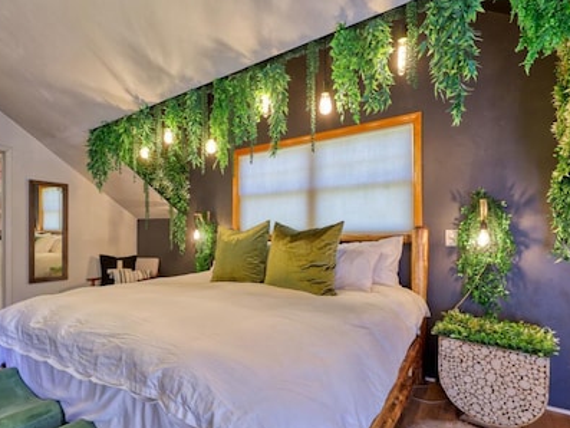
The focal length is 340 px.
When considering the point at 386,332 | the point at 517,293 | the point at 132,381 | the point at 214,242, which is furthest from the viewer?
the point at 214,242

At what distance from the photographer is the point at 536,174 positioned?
2478 mm

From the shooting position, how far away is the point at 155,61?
2627 millimetres

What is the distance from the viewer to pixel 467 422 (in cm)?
212

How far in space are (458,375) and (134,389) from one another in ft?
6.37

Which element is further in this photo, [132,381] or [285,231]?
[285,231]

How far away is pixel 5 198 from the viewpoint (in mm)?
3674

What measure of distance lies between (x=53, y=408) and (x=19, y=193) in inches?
135

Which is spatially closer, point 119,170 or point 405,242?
point 405,242

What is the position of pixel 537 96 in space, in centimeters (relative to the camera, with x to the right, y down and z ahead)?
(166, -76, 251)

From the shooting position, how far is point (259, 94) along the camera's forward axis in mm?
2730

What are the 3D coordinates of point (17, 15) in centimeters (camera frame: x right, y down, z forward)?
(-201, -148, 247)

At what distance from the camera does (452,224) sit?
107 inches

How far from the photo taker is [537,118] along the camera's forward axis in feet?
8.22

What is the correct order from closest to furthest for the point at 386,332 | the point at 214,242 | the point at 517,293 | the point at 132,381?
the point at 132,381 → the point at 386,332 → the point at 517,293 → the point at 214,242

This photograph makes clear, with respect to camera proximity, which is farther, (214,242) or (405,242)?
(214,242)

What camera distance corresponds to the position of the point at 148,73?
109 inches

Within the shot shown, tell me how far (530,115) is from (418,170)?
75 centimetres

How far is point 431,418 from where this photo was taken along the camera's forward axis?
2177 mm

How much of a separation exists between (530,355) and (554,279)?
0.71m

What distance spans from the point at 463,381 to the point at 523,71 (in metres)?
2.08

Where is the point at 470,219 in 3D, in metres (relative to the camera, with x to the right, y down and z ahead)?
(1.29, 0.05, 2.55)

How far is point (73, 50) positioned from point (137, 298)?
2.16 m
